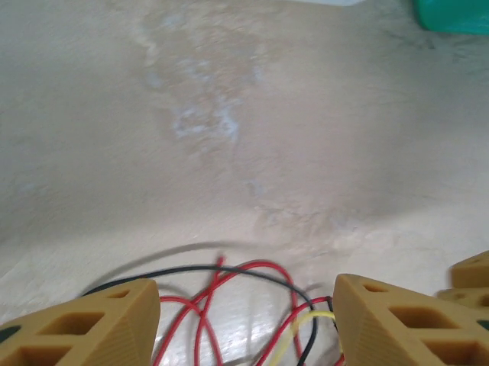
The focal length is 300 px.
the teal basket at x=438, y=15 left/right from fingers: 16.7 centimeters to the right
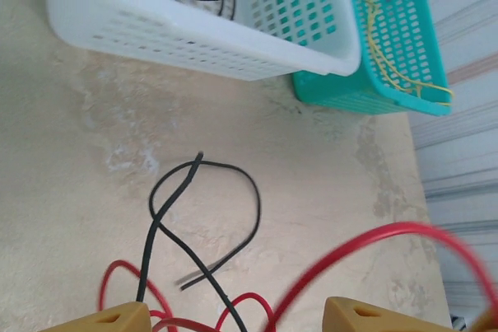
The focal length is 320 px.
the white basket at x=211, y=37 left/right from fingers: 1.2 centimeters to the left
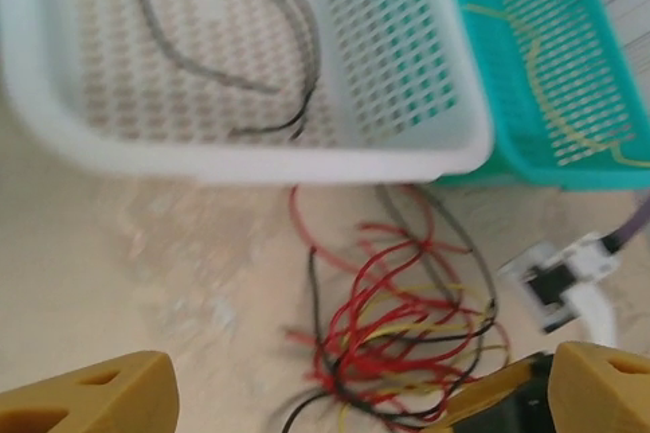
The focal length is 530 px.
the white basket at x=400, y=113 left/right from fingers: 3.0 centimeters to the right
